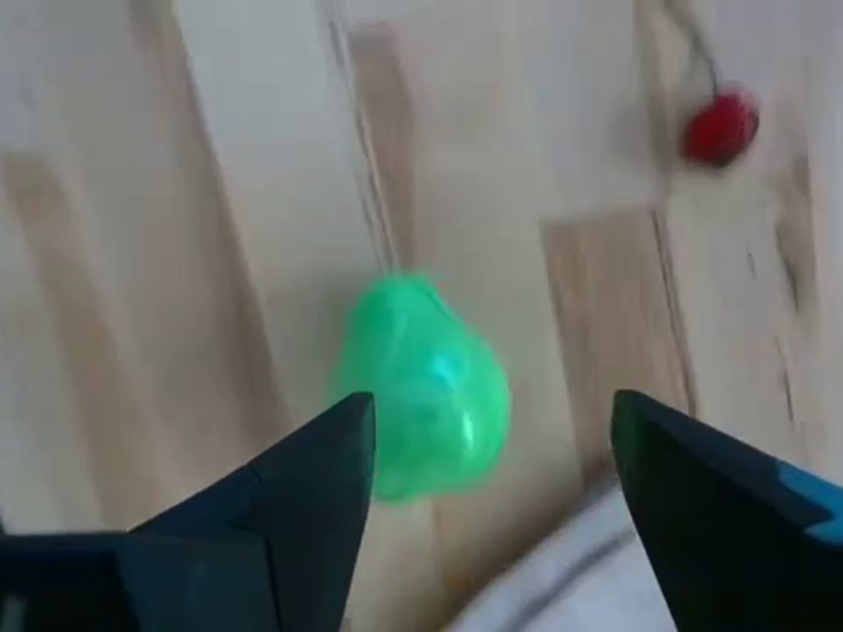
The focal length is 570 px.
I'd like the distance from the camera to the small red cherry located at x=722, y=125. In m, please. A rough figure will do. About 0.17 meters
